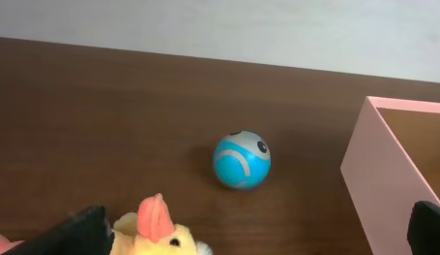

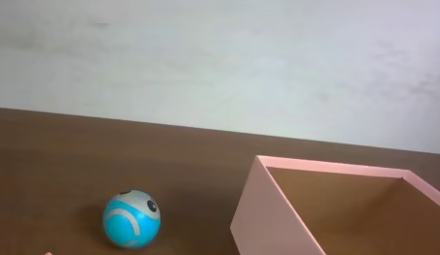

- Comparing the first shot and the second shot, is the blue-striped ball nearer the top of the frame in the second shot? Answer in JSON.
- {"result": "no"}
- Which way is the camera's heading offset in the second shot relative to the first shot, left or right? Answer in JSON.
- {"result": "right"}
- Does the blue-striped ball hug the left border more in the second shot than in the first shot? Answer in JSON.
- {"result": "yes"}
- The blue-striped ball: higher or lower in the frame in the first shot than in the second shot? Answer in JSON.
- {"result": "higher"}
